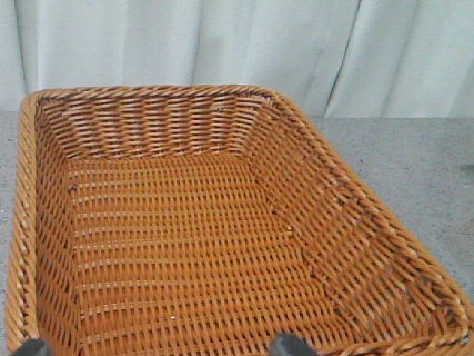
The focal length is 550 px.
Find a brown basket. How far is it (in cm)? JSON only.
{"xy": [192, 225], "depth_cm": 43.2}
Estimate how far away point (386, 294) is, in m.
0.338
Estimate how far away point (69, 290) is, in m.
0.350
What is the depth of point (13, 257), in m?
0.300
